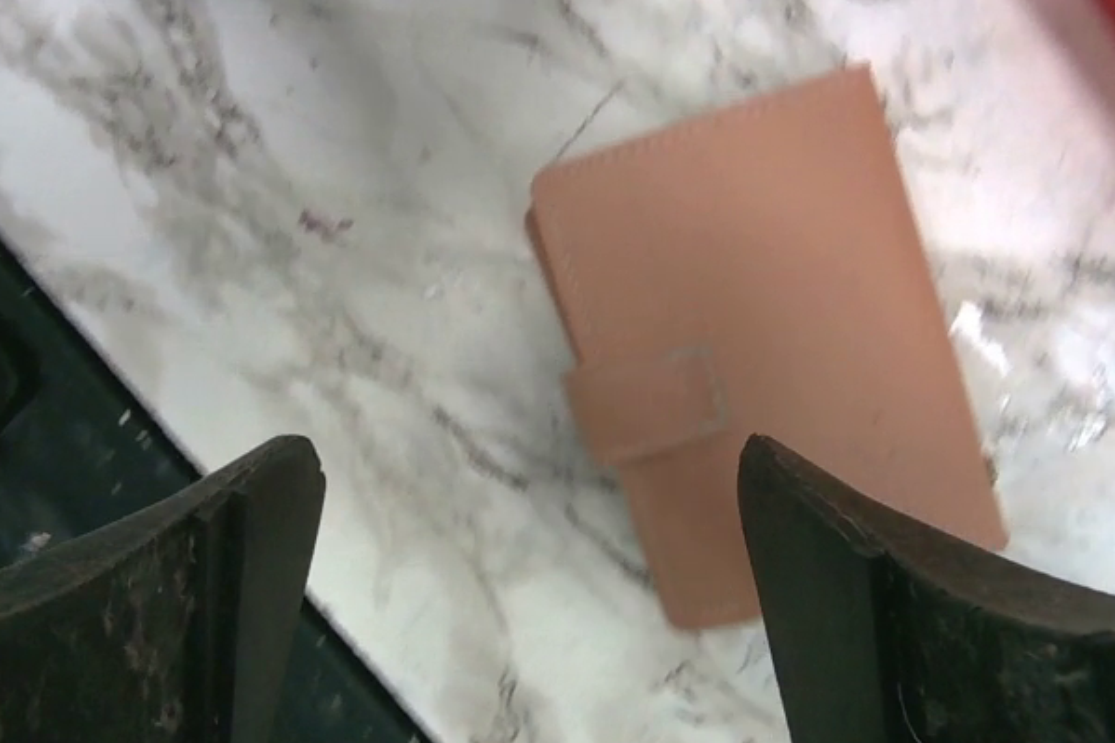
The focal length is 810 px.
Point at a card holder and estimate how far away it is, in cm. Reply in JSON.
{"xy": [765, 347], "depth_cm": 16.2}
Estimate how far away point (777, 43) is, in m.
0.174
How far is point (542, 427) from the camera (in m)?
0.201
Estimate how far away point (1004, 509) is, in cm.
18.1
